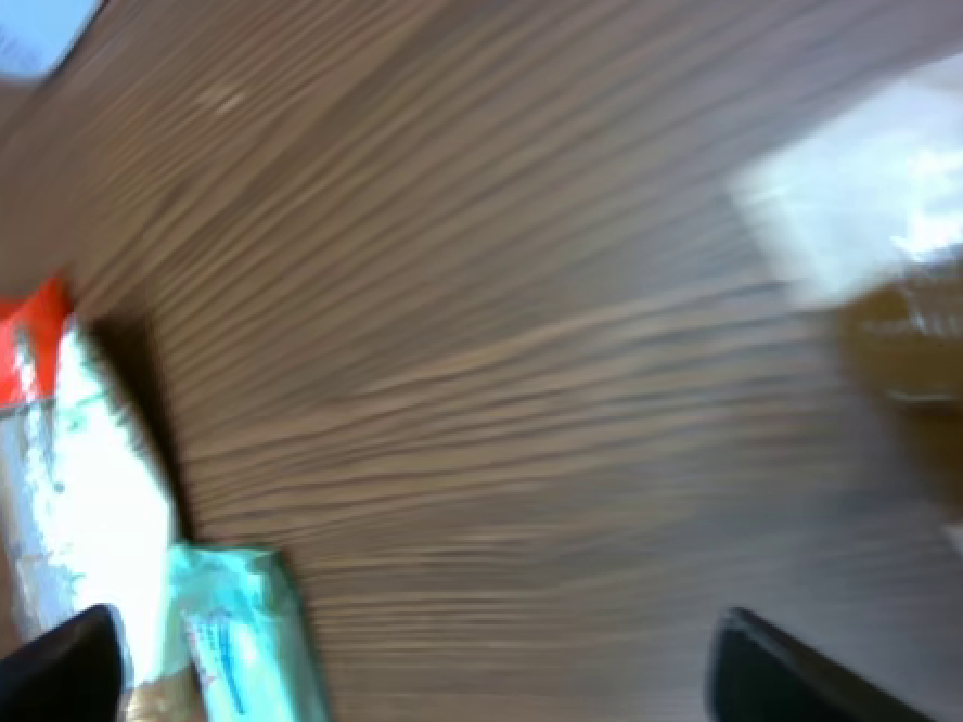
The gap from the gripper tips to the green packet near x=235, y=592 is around 9.8 inches.
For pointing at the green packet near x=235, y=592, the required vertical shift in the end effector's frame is down.
